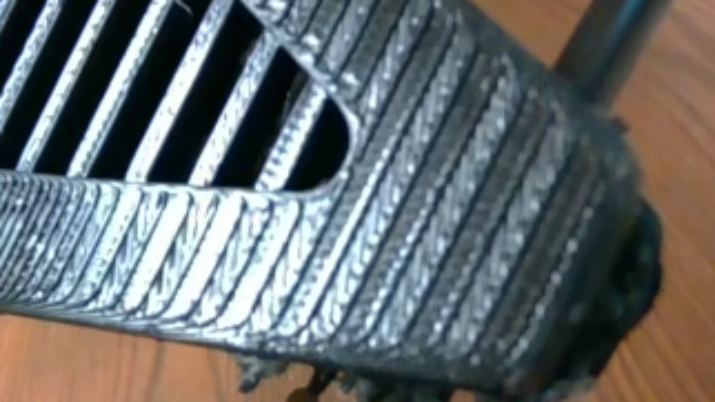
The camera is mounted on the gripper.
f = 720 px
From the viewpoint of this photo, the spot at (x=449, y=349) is 4.2 cm away.
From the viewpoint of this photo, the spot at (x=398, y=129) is 4.5 cm away.
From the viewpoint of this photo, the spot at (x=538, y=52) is 67.0 cm away.
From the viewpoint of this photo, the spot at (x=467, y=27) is 4.5 cm away.
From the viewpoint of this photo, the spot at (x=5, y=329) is 67.8 cm away.
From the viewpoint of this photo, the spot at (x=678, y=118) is 54.0 cm away.
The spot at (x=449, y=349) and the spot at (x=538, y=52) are 66.5 cm apart.
